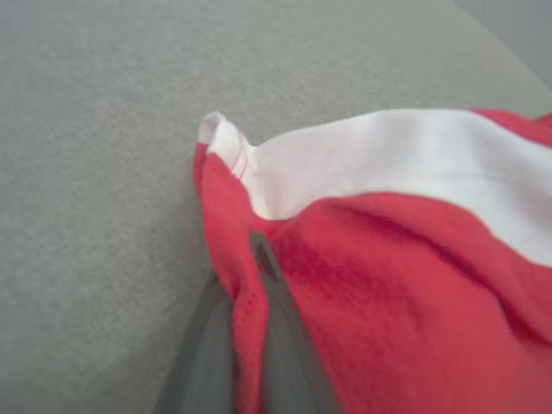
From the lens, the surface at x=129, y=339 is about 0.104 m away.
From the viewpoint of this photo, the surface at x=39, y=152 is 0.128 m away.
The direct distance between the surface at x=39, y=152 and the surface at x=85, y=386 works out to 0.109 m.
The z-distance from the camera to the surface at x=107, y=88 is 0.160 m.
The surface at x=85, y=386 lies at roughly 0.093 m from the camera.
Seen from the camera, the surface at x=39, y=210 lies at a depth of 0.115 m.
Measured from the camera, the surface at x=119, y=111 is 0.155 m away.
Looking through the camera, the surface at x=88, y=179 is about 0.129 m away.
